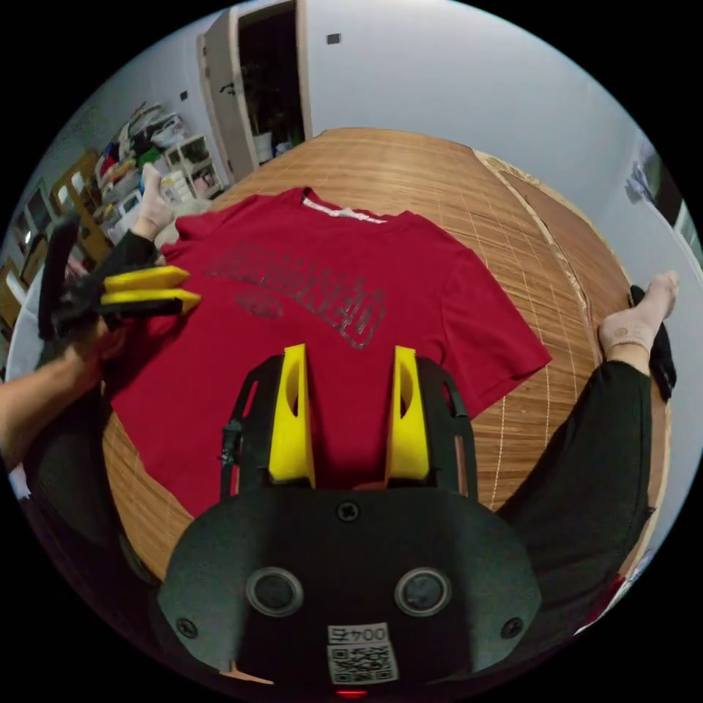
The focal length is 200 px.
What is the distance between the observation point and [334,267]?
0.894ft

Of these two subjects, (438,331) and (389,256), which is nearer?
(438,331)

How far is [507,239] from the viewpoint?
31.8cm

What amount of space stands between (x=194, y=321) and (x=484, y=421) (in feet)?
1.302

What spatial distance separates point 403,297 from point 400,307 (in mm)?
16

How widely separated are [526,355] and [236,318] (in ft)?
1.265

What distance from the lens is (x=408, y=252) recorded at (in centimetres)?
28.2

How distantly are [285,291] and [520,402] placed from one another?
33.4 cm

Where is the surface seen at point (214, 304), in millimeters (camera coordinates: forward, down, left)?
(253, -74, 195)

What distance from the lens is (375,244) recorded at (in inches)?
11.48

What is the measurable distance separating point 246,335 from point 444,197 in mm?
535

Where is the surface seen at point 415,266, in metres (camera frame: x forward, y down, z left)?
(0.270, -0.129, -0.096)

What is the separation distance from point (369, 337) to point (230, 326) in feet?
0.590

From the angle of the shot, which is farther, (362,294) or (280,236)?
(280,236)

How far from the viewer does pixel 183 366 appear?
0.710ft

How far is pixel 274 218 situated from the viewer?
0.326m

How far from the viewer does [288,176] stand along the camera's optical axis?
436 millimetres

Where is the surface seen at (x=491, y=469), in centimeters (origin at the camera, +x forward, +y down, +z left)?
(17.0, 12.5, -15.5)

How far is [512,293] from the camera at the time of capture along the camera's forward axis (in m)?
0.257

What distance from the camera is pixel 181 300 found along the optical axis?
0.228 metres

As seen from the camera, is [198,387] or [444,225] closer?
[198,387]
